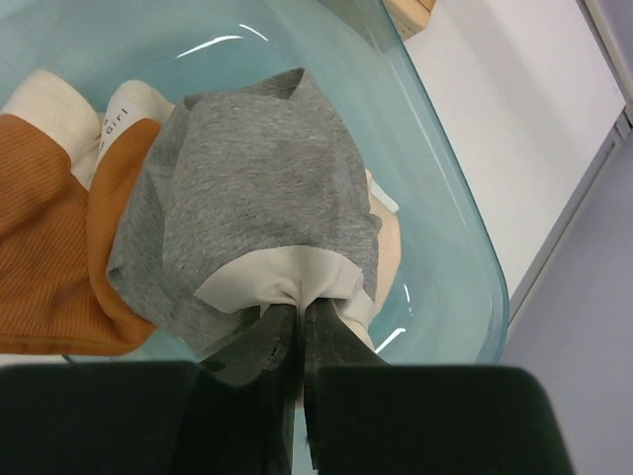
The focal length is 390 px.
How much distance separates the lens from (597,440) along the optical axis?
35.4 centimetres

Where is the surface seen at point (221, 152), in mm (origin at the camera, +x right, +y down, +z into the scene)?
(-35, -32, 142)

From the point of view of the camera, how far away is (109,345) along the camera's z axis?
194 millimetres

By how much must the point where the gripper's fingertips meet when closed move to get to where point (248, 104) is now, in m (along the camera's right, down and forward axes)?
(-0.023, -0.074, 0.007)

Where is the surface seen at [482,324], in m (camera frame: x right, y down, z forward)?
(0.175, 0.090, 0.416)

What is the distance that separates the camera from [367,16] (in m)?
0.231

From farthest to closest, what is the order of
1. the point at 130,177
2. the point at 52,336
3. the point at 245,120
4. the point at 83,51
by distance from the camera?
the point at 83,51, the point at 130,177, the point at 52,336, the point at 245,120

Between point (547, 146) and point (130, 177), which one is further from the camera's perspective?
point (547, 146)

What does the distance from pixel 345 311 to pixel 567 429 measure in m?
0.376

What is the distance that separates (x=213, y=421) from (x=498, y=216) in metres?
0.431

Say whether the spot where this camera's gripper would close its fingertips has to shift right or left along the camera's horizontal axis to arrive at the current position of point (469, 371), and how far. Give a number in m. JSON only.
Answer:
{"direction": "right", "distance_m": 0.018}

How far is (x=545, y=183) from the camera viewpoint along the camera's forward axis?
1.479 ft

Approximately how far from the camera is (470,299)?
0.405 metres

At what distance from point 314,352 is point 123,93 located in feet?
0.654

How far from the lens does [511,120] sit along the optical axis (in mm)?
419

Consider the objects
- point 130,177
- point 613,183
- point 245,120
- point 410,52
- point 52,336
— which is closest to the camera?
point 245,120

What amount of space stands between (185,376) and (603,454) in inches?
17.52

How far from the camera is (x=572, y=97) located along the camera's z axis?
46.2cm

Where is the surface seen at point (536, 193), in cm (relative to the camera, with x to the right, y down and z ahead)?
(25.0, -5.4, 44.5)

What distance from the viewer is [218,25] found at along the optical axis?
0.270 m

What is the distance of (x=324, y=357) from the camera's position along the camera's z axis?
0.254ft

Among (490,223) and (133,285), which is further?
(490,223)

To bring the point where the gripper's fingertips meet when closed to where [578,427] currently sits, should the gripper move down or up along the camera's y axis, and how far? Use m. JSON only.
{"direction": "down", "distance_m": 0.160}

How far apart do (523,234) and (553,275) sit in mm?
101

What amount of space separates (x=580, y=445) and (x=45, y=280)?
0.447m

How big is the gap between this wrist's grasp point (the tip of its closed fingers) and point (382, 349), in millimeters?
235

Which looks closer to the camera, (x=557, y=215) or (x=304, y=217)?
(x=304, y=217)
